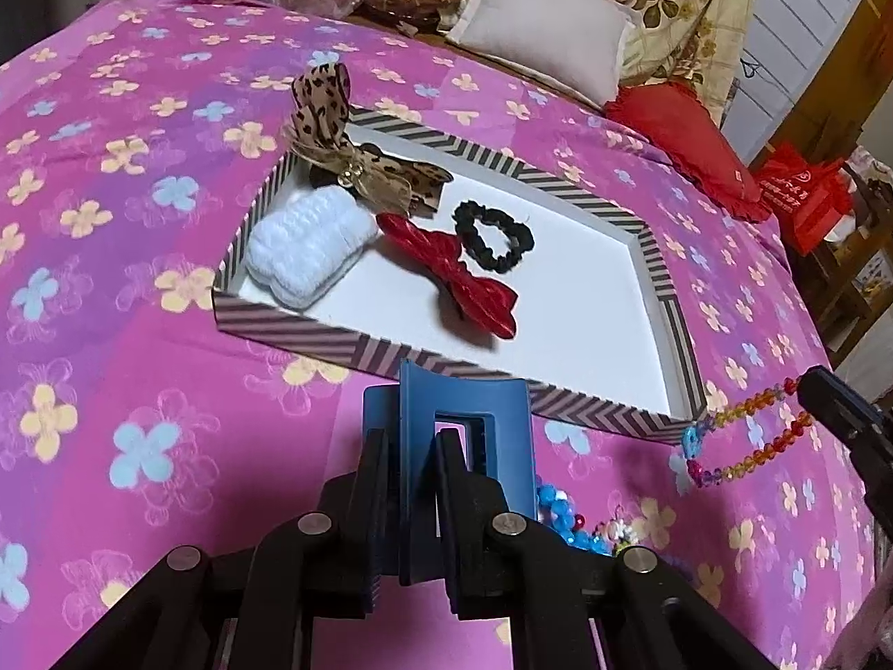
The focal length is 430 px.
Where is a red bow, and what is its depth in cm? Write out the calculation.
Pixel: (484, 299)
Edges: (398, 215), (516, 328)
Apparent size = sqrt((516 - 398)^2 + (328 - 215)^2) = 163 px
Real size ≈ 10.1 cm
Distance from the camera = focal length * real size / apparent size = 430 * 10.1 / 163 = 26.6 cm
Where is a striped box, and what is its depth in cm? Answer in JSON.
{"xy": [265, 324], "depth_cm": 20.3}
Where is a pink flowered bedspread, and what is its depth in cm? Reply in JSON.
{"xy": [61, 418], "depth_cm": 16.0}
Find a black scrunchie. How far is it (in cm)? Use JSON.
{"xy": [469, 211], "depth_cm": 32.0}
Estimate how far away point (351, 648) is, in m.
0.15
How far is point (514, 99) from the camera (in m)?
0.53
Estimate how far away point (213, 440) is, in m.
0.19
